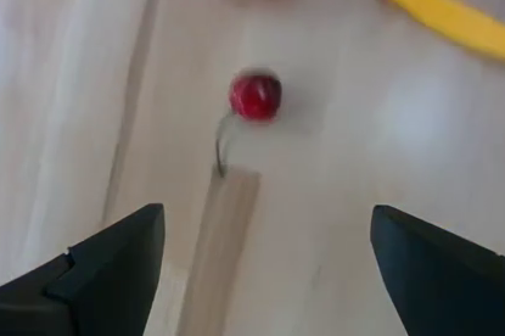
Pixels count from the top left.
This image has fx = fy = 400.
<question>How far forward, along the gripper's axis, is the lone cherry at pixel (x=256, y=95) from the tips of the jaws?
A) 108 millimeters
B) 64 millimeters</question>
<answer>B) 64 millimeters</answer>
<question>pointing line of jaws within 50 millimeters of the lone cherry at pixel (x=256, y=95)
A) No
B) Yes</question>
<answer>B) Yes</answer>
